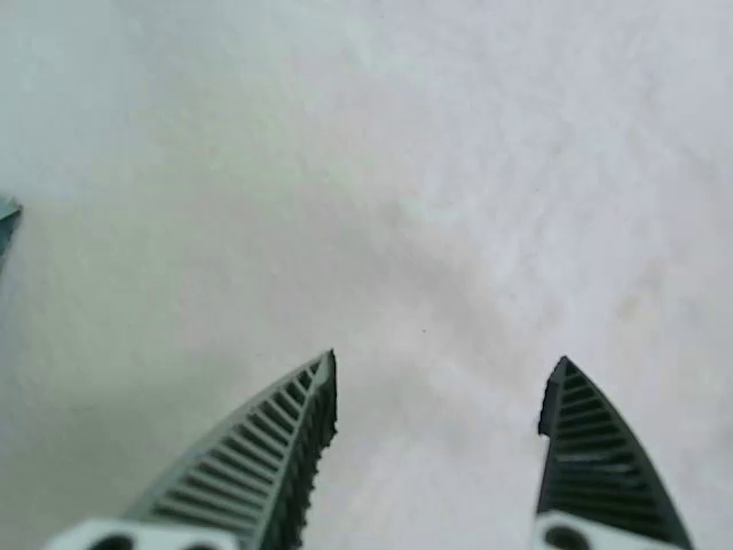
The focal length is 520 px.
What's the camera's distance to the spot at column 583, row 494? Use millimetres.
about 81 millimetres
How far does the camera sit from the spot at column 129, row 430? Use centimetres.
about 16.4 centimetres
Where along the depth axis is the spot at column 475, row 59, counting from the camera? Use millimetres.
about 160 millimetres
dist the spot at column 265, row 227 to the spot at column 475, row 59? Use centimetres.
about 8.3 centimetres
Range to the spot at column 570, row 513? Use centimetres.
about 7.8 centimetres
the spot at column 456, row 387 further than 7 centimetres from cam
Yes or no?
yes
